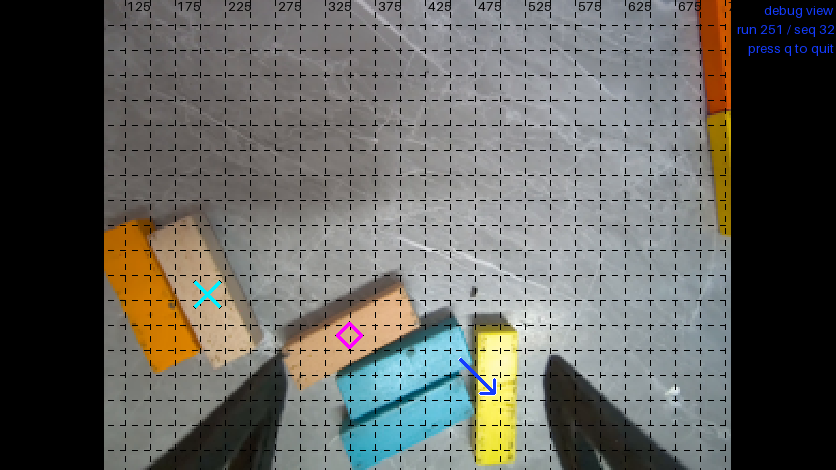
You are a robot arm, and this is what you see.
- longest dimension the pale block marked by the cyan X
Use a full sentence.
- The maximum extent of the pale block marked by the cyan X is roughly 8.8 centimeters.
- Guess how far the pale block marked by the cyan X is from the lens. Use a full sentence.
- The distance between the lens and the pale block marked by the cyan X is 17.8 centimeters.
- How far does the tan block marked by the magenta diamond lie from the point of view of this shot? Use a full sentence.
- From the viewpoint of this photo, the tan block marked by the magenta diamond is 18.8 centimeters away.
